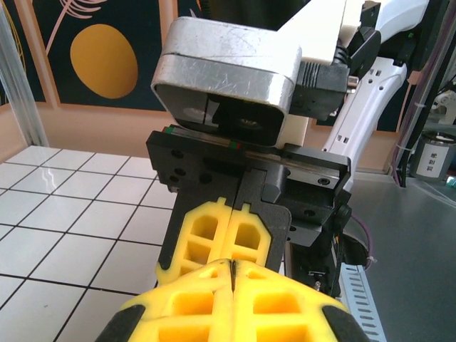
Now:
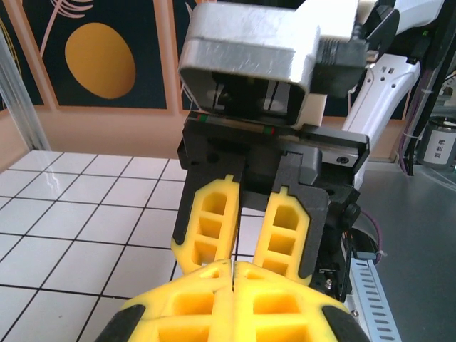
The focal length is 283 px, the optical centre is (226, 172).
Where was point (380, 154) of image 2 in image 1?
[374, 166]
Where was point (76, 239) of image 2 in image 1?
[68, 231]
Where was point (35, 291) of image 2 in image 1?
[22, 280]
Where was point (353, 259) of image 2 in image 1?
[343, 264]
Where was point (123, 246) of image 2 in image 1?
[114, 240]
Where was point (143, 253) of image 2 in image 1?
[134, 248]
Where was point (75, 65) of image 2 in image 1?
[80, 64]
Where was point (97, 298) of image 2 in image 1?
[84, 289]
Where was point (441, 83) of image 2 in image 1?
[434, 96]
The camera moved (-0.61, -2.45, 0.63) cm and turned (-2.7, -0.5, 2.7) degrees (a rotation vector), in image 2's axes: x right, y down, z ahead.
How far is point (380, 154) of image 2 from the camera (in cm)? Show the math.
In image 1: (374, 166)
Lens distortion: small
Corrected for the turn = (374, 166) rotated by (2.7, 0.5, -2.7) degrees = (377, 145)
Parallax in y = 145 - 154 = -9 px, too small to triangulate
Depth ≈ 73.3 cm
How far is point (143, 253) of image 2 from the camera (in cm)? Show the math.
In image 1: (134, 248)
Lens distortion: small
Corrected for the turn = (134, 248) rotated by (2.7, 0.5, -2.7) degrees = (141, 238)
Parallax in y = 238 - 253 = -15 px
Pixels from centre = 238 - 172 = 66 px
Depth = (focal length · move down - pixels from centre · move ahead) / parallax = (283 · (-2.45) - 66 · 0.63) / (-15) = (-693.35 - 41.58) / (-15) = -734.93 / (-15) = 49.0 cm
